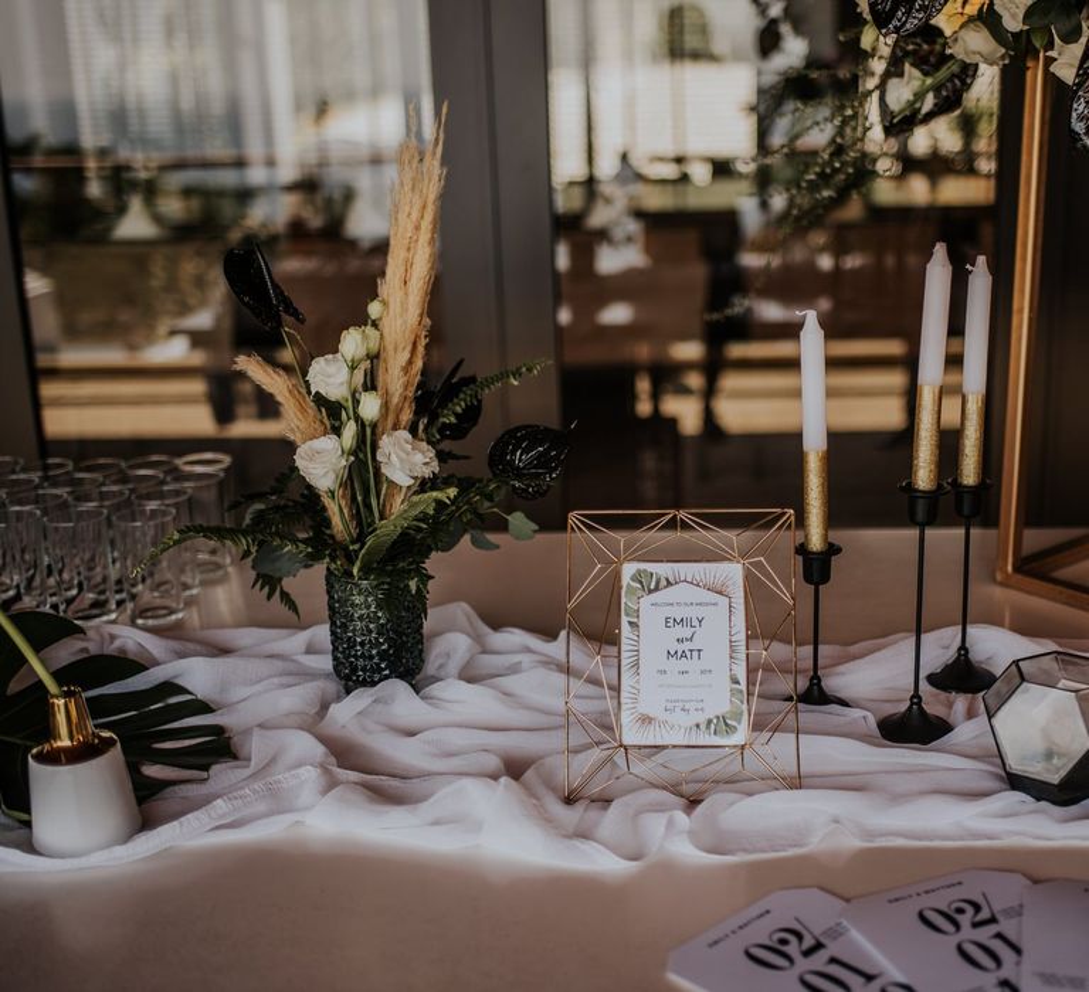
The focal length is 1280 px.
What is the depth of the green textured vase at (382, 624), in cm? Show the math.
Edge pixels: (346, 576), (346, 692)
Real span ≈ 11.5 cm
Span in pixels = 692 - 576 = 116 px
Distance from the camera = focal length · real span / span in pixels = 1280 · 11.5 / 116 = 126.9 cm
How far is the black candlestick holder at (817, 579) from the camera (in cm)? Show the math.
Edge pixels: (828, 544), (828, 706)
Real span ≈ 14.5 cm
Span in pixels = 706 - 544 = 162 px
Distance from the camera = focal length · real span / span in pixels = 1280 · 14.5 / 162 = 114.6 cm
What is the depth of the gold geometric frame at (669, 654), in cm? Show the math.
Edge pixels: (689, 509), (691, 803)
Real span ≈ 25.5 cm
Span in pixels = √((691 - 689)² + (803 - 509)²) = 294 px
Distance from the camera = focal length · real span / span in pixels = 1280 · 25.5 / 294 = 111.0 cm
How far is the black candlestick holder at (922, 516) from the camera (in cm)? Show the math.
Edge pixels: (915, 488), (914, 745)
Real span ≈ 23.3 cm
Span in pixels = √((915 - 914)² + (745 - 488)²) = 257 px
Distance from the camera = focal length · real span / span in pixels = 1280 · 23.3 / 257 = 116.0 cm
